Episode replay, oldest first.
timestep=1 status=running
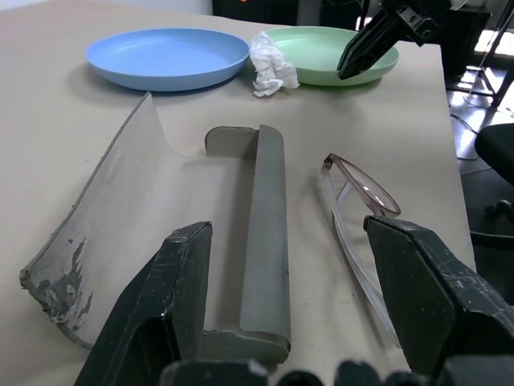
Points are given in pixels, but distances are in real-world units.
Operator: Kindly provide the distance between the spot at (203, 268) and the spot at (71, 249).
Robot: 1.8 inches.
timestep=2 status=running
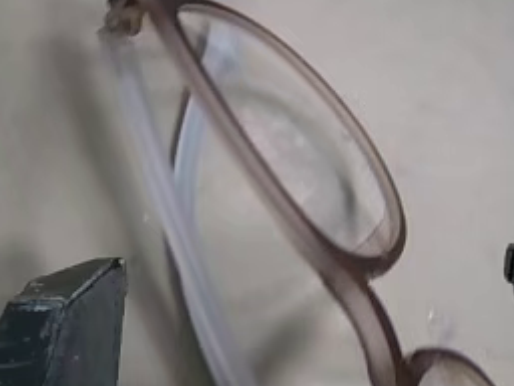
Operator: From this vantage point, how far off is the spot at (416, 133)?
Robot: 5.9 inches.
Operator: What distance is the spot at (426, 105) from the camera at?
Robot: 6.1 inches.
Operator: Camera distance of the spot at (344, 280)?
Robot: 4.9 inches.
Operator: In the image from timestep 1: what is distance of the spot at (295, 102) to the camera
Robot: 12.1 inches.
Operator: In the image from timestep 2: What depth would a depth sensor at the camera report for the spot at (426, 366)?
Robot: 5.0 inches.
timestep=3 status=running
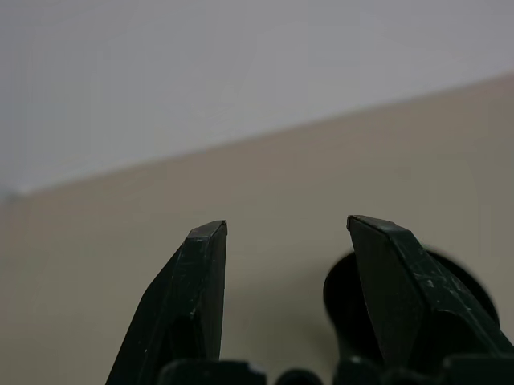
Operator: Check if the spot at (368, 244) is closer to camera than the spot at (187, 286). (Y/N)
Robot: N.
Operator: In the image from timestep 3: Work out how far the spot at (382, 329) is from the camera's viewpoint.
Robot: 3.0 inches.
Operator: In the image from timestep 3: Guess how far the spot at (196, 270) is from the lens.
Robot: 2.7 inches.
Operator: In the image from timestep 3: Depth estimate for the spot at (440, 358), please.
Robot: 2.5 inches.
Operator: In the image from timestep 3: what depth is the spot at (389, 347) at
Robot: 2.9 inches.
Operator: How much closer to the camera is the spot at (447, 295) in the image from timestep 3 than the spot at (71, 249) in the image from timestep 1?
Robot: 1.7 inches.
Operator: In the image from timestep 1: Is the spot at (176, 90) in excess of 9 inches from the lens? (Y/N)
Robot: Y.
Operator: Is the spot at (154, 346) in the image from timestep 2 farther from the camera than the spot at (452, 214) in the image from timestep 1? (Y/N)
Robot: N.
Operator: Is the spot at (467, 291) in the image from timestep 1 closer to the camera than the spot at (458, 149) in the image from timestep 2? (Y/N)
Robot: Y.
